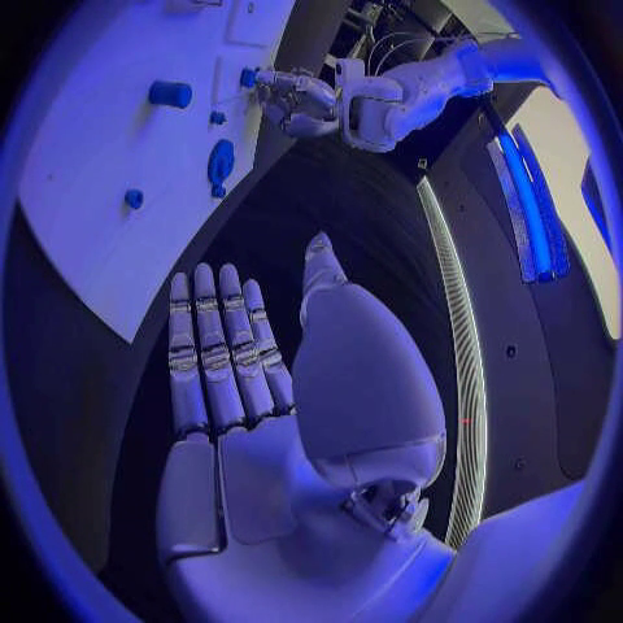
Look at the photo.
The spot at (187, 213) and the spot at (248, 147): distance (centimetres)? 18.8
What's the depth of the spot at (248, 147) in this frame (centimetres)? 29.1
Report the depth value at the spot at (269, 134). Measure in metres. 0.374
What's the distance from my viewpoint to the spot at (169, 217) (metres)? 0.168
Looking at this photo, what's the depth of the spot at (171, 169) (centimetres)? 13.5
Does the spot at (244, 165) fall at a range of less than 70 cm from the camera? yes
